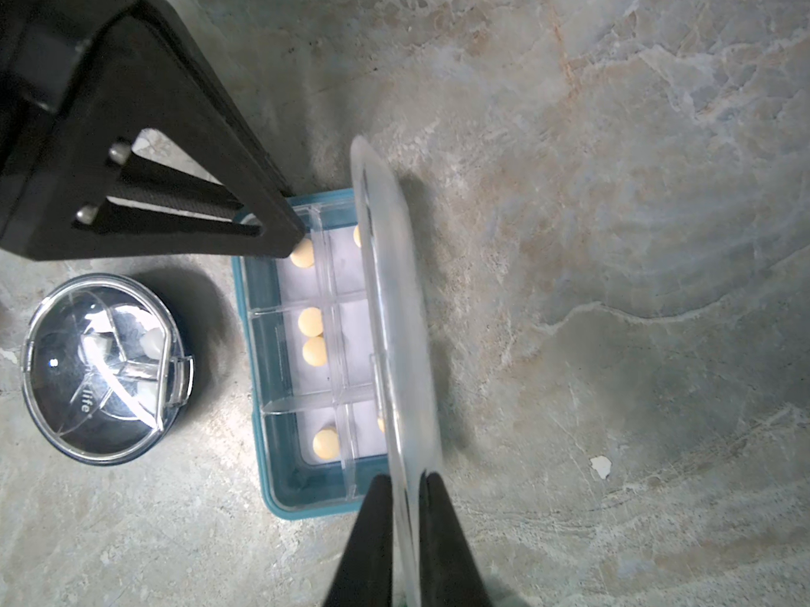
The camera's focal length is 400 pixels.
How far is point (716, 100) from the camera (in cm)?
16.1
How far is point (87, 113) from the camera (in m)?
0.09
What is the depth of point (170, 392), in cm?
16.6
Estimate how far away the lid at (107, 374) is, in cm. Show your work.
True size ≈ 7.7 cm
Edge pixels: (47, 295), (156, 440)
Size in pixels = √((156 - 47)² + (440 - 295)²) = 181 px
Depth = focal length × true size / size in pixels = 400 × 7.7 / 181 = 17.0 cm
